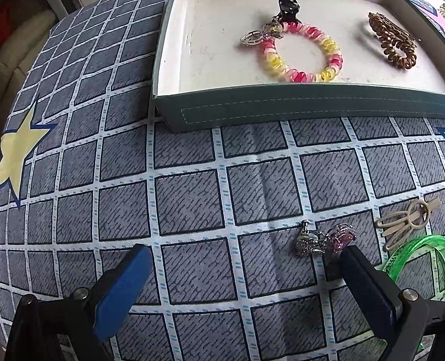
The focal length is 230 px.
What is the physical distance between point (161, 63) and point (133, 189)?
0.259 feet

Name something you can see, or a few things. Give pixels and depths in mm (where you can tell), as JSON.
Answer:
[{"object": "teal tray", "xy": [315, 108], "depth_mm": 121}, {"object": "beige hair clip", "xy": [407, 220], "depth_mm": 101}, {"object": "sparkly pink brooch", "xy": [322, 241], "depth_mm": 105}, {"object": "brown coil hair tie", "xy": [393, 41]}, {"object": "pink-yellow coil bracelet", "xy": [301, 51]}]

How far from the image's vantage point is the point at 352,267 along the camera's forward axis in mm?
87

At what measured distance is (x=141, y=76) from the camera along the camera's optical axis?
16.3 cm

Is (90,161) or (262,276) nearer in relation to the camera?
(262,276)

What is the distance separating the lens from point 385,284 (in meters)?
0.064

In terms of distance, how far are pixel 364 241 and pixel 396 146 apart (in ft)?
0.238

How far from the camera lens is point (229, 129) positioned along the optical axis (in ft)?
0.449

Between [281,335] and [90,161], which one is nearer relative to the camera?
[281,335]

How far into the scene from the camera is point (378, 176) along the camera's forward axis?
0.382ft

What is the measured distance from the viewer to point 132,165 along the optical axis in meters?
0.137

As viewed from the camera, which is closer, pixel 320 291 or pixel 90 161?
pixel 320 291

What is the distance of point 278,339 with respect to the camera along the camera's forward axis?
95 mm

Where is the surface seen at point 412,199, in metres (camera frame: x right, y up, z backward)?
(0.123, -0.013, -0.108)

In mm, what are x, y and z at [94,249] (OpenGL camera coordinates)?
(-82, -43, -122)

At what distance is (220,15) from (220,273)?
22.2 centimetres

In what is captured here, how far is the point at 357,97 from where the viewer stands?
109 mm

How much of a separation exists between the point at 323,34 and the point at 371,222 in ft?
0.502
